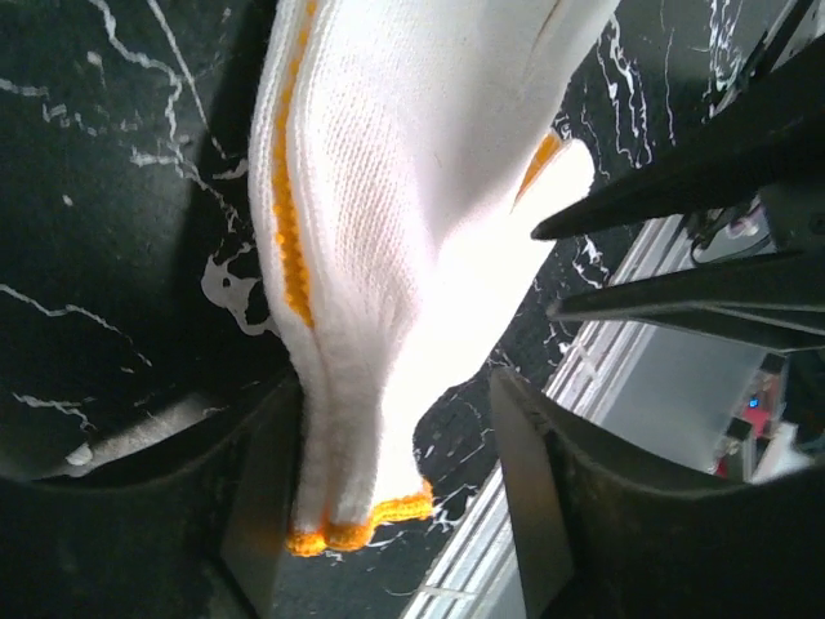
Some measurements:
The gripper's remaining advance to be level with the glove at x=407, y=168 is 40 mm.
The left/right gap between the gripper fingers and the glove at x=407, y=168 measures 2 mm to the right.
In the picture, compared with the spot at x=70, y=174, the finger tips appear lower.
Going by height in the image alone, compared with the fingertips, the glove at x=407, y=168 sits higher.
